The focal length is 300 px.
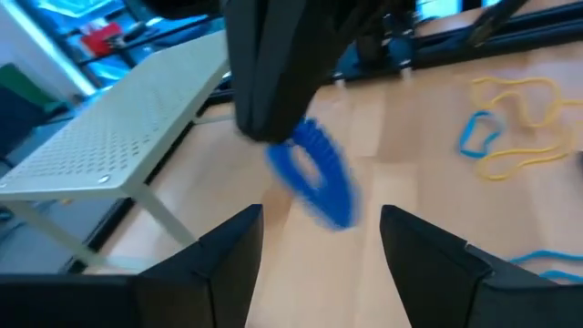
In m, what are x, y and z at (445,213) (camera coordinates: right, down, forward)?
(0.144, 0.044, 0.279)

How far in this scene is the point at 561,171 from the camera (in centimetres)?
26.7

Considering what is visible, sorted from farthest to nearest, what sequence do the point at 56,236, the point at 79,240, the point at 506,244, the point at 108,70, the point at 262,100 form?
the point at 108,70 → the point at 79,240 → the point at 56,236 → the point at 506,244 → the point at 262,100

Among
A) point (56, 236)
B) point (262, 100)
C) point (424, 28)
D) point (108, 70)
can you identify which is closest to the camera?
point (262, 100)

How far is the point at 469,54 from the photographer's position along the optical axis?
1.408ft

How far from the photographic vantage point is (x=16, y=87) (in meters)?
3.523

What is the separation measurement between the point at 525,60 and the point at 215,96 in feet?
1.783

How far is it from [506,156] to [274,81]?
1.036 ft

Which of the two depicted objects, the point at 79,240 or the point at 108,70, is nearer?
the point at 79,240

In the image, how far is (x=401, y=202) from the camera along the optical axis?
306 mm

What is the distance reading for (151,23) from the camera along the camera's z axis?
221.1 centimetres

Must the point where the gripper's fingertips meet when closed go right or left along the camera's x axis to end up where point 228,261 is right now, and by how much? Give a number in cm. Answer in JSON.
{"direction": "left", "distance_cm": 2.5}

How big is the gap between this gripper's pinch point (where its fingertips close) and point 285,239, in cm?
22.5

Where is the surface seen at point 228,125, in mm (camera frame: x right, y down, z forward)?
(-125, -79, 561)

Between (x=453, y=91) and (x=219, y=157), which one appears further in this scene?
(x=219, y=157)

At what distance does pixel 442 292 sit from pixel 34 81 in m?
5.024

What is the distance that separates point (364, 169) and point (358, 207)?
0.185 ft

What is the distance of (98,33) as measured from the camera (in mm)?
2110

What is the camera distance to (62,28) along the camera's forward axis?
11.450ft

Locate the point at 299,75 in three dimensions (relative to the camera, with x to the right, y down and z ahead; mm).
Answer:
(1, -25, 79)

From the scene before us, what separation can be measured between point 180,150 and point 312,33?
1.724 feet

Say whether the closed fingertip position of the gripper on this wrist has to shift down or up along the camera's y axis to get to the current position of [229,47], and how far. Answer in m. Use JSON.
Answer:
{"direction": "up", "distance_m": 0.052}

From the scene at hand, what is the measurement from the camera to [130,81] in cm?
43.8

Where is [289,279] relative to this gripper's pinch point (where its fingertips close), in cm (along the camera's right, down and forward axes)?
(-1.5, 9.1, 18.0)

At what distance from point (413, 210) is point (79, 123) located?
0.420 meters

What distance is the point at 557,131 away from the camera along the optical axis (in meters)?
0.297

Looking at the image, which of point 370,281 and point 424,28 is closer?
point 370,281
